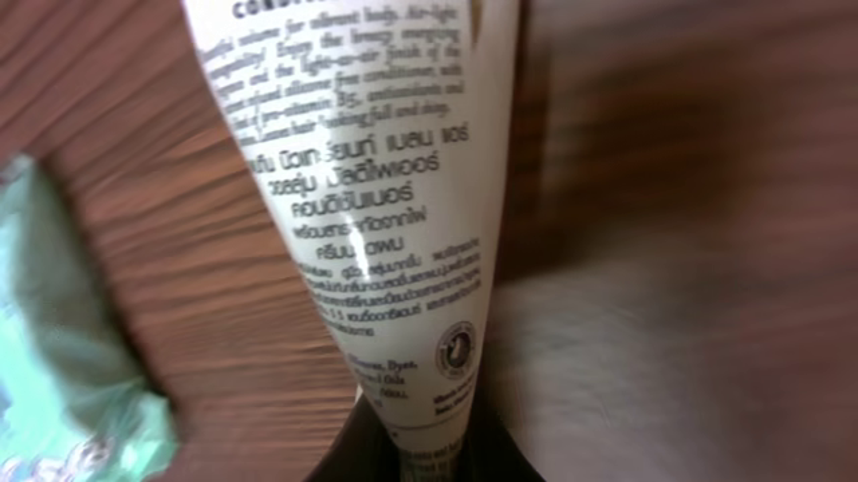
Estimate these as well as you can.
Moving the tube near (362, 85) toward the green packet near (85, 419): is that a move to the left or to the right in this view? -> left
Suppose the tube near (362, 85) doesn't move. Would the green packet near (85, 419) have to travel farther from the camera or closer to the camera to reach it? -> closer
Picture-wise, does getting the tube near (362, 85) to the green packet near (85, 419) require moving it down or up? -> down
